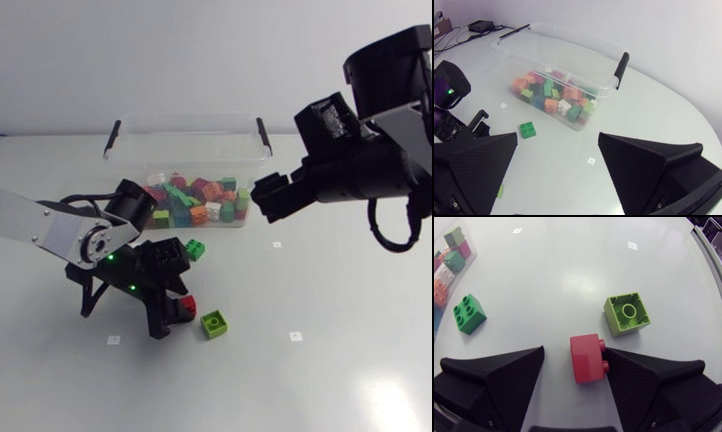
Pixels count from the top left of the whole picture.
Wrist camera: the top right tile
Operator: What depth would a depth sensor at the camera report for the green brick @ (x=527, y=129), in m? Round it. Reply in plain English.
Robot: From the viewpoint of this photo, the green brick @ (x=527, y=129) is 0.31 meters away.
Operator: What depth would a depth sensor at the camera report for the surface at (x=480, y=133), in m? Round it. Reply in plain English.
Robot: From the viewpoint of this photo, the surface at (x=480, y=133) is 0.22 meters away.
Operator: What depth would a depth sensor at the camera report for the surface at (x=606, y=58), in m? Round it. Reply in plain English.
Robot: From the viewpoint of this photo, the surface at (x=606, y=58) is 0.34 meters away.
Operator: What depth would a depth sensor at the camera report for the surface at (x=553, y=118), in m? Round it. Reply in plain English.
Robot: From the viewpoint of this photo, the surface at (x=553, y=118) is 0.36 meters away.
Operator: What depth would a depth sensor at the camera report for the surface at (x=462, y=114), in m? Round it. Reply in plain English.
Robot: From the viewpoint of this photo, the surface at (x=462, y=114) is 0.31 meters away.
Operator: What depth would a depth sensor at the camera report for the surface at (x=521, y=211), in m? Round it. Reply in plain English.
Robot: From the viewpoint of this photo, the surface at (x=521, y=211) is 0.21 meters away.
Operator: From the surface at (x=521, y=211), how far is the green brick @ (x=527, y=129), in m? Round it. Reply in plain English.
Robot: Straight-line distance, the surface at (x=521, y=211) to the green brick @ (x=527, y=129): 0.19 meters.
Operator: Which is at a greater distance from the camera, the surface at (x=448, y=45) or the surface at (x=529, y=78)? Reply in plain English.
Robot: When the surface at (x=448, y=45) and the surface at (x=529, y=78) are compared by camera distance, the farther is the surface at (x=448, y=45).
